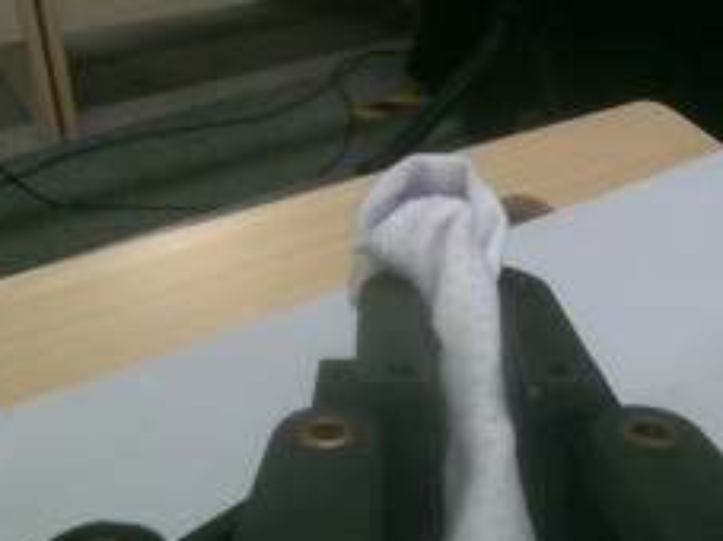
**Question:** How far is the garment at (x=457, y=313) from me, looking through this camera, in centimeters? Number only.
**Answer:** 10.2

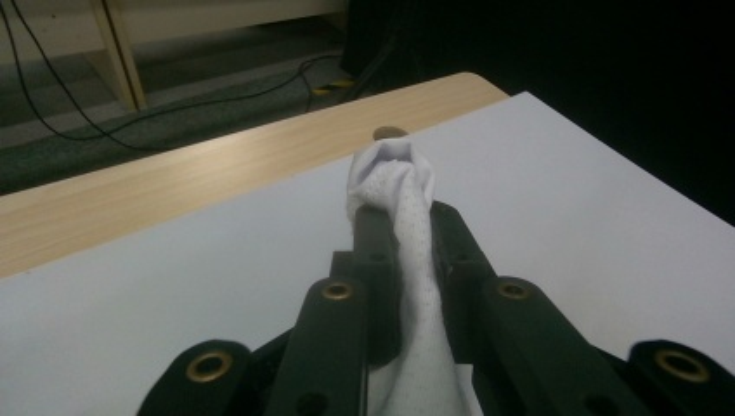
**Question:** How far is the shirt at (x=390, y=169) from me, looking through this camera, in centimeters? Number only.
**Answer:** 12.6

